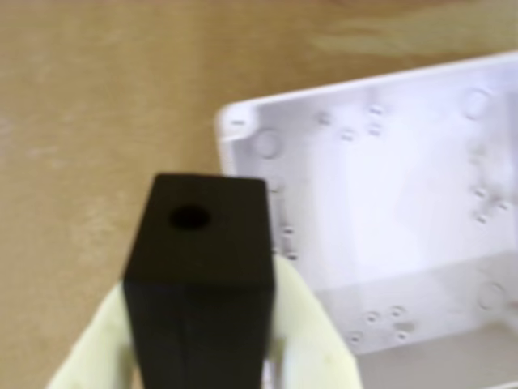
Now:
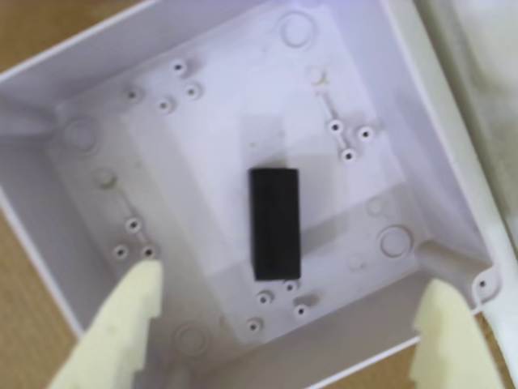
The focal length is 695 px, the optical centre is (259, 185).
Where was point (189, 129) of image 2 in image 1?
[359, 162]
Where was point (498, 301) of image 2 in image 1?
out of view
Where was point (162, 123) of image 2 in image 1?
[338, 151]
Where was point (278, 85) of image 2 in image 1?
[442, 145]
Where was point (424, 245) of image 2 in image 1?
[512, 305]
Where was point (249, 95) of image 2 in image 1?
[417, 147]
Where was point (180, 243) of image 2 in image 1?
[318, 255]
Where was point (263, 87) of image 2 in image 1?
[430, 144]
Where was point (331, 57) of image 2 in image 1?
[492, 133]
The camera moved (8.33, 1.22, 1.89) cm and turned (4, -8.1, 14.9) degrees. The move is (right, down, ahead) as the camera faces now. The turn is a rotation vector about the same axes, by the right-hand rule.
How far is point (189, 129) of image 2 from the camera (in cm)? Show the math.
Same point in image 1: (359, 162)
Lens distortion: small
Without the rotation = (359, 162) rotated by (-4, 8.1, -14.9) degrees = (457, 171)
Parallax in x = 457 - 189 = 268 px
Pixels from centre = 457 - 259 = 198 px
Depth = (focal length * move right - pixels from centre * move ahead) / parallax = (695 * 8.33 - 198 * 1.89) / 268 = (5789.35 - 374.22) / 268 = 5415.13 / 268 = 20.2 cm
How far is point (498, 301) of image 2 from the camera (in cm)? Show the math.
Same point in image 1: out of view, so can't triangulate
Estimated depth: about 21.8 cm
